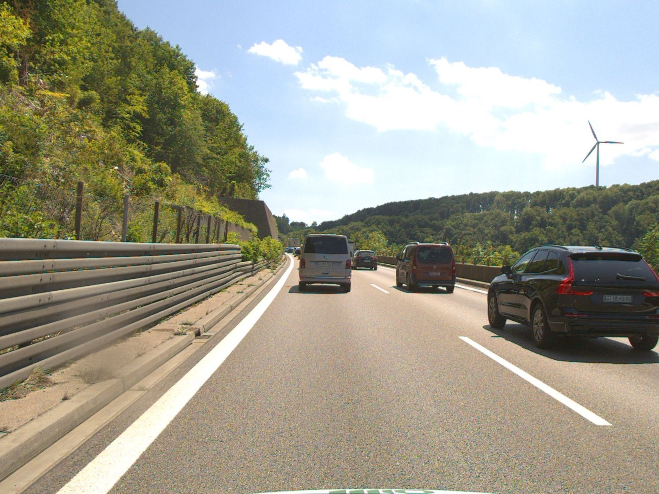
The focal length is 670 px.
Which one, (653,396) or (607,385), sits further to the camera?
(607,385)

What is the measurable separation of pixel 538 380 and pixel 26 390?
18.2ft

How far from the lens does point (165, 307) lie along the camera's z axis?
1237 cm

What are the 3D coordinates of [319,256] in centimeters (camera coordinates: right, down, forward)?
(-35, 31, 2253)

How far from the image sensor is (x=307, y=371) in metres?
8.26

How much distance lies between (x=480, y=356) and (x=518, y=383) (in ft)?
6.22

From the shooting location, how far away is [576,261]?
389 inches

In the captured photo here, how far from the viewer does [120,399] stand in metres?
6.71

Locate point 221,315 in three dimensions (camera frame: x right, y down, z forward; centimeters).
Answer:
(-228, 137, 1414)

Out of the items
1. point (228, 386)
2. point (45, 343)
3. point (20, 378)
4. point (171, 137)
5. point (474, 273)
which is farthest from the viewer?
point (171, 137)

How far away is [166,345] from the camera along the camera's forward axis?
31.4ft

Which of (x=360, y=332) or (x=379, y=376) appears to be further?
(x=360, y=332)

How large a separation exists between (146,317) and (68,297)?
3.78 meters

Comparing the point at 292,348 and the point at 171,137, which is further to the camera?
the point at 171,137

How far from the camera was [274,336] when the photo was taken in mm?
11379

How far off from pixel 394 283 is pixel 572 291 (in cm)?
1996

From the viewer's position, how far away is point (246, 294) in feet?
63.7

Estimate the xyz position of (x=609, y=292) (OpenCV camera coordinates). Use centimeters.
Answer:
(404, 62, 949)

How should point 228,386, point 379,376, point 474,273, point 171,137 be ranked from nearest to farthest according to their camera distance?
point 228,386 < point 379,376 < point 474,273 < point 171,137

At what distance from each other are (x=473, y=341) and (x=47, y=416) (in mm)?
7344

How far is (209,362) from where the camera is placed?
8.89 meters

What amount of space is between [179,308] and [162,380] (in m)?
5.72

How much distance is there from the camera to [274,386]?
7305 millimetres
